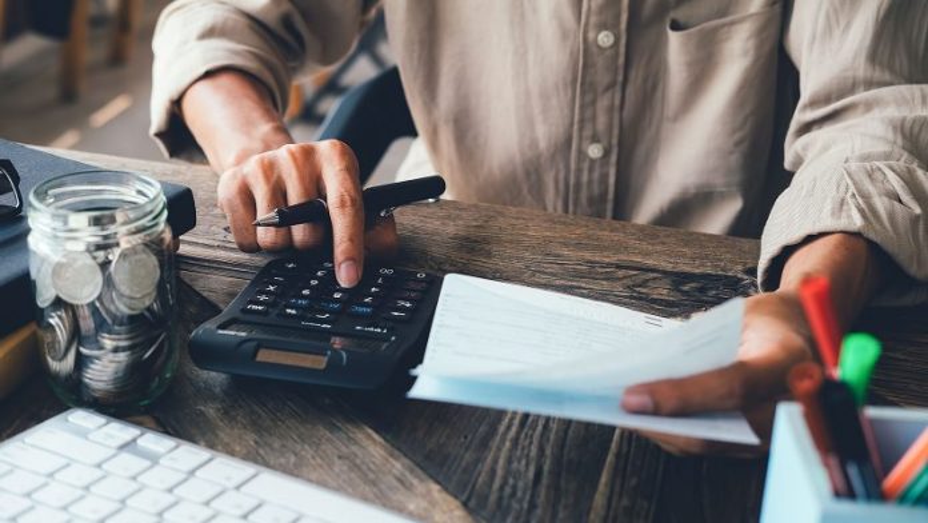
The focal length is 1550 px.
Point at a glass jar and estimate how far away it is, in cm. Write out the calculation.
Position in the image: (103, 288)
Edge pixels: (92, 171), (116, 411)
Apparent size = sqrt((116 - 92)**2 + (411 - 171)**2) = 241 px
True size ~ 13.2 cm
Distance from the camera = focal length * true size / apparent size = 1550 * 13.2 / 241 = 84.9 cm
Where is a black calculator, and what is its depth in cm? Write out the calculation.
Position in the image: (320, 326)
Edge pixels: (192, 339), (432, 312)
Apparent size = sqrt((432 - 192)**2 + (339 - 312)**2) = 242 px
True size ~ 14.2 cm
Distance from the camera = focal length * true size / apparent size = 1550 * 14.2 / 242 = 91.0 cm
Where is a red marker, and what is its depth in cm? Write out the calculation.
Position in the image: (816, 420)
Edge pixels: (799, 364), (842, 496)
Apparent size = sqrt((842 - 799)**2 + (496 - 364)**2) = 139 px
True size ~ 5.9 cm
Distance from the camera = focal length * true size / apparent size = 1550 * 5.9 / 139 = 65.8 cm
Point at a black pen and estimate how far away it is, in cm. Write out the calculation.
Position in the image: (368, 196)
Edge pixels: (254, 223), (444, 186)
Apparent size = sqrt((444 - 254)**2 + (223 - 186)**2) = 194 px
True size ~ 13.3 cm
Distance from the camera = focal length * true size / apparent size = 1550 * 13.3 / 194 = 106.3 cm
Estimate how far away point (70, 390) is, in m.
0.858
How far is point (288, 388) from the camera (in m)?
0.892
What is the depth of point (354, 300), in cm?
94.7
